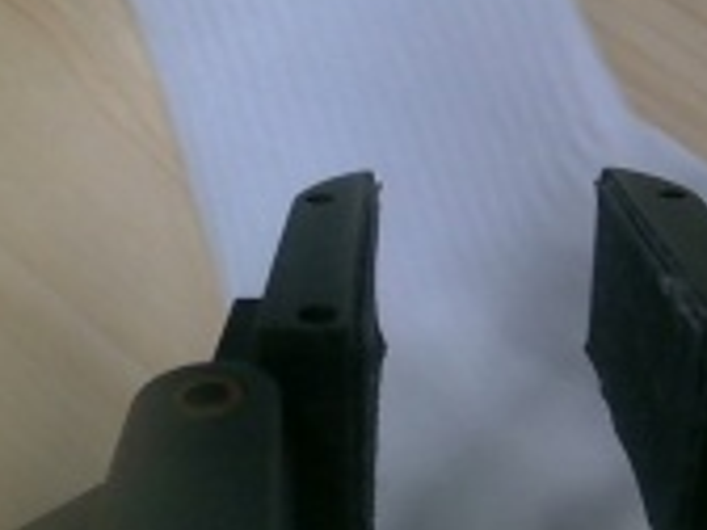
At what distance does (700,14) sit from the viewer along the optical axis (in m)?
0.153

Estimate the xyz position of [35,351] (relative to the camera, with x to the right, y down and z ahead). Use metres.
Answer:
(-0.053, 0.014, 0.158)

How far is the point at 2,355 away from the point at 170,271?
3.1 centimetres

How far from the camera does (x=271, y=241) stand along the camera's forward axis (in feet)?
0.511

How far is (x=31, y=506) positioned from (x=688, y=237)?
0.115 meters

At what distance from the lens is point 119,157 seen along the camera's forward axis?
16.2 centimetres

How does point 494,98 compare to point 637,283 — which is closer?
point 637,283

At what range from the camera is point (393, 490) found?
145 mm

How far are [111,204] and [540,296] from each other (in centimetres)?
7.5

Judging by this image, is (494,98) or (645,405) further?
(494,98)

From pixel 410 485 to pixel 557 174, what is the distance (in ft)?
0.183

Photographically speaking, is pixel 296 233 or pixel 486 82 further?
pixel 486 82

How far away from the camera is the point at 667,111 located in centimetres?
15.1

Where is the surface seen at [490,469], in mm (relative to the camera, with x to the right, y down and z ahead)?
(21, 31, 144)

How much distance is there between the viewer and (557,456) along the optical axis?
0.468 feet

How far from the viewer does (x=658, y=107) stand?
151mm

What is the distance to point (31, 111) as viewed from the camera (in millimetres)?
167

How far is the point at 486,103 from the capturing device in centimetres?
15.5

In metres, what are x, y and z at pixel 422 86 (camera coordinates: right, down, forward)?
(0.012, -0.031, 0.158)

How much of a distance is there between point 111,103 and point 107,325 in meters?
0.040

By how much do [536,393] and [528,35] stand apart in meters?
0.061
